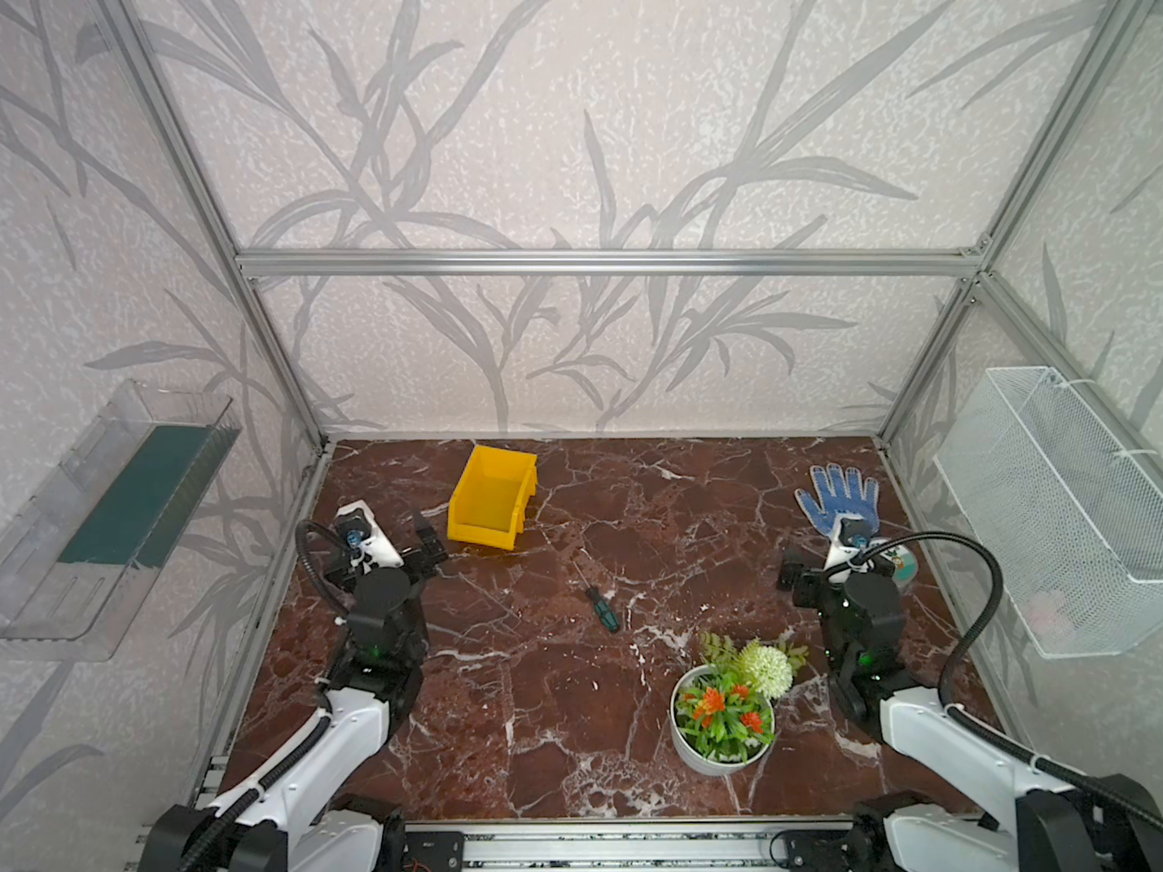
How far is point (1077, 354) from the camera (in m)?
0.822
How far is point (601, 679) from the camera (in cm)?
91.3
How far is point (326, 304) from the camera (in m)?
1.041
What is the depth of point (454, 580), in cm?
102.8
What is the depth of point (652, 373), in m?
1.165
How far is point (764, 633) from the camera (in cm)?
96.2
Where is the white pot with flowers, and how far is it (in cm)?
(721, 710), 68.9 cm
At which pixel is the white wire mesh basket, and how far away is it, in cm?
(1082, 570), 78.4 cm
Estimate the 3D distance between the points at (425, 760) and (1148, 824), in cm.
75.4
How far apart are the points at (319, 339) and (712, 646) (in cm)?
86.3
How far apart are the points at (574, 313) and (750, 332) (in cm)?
32.6
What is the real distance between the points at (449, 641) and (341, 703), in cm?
37.7
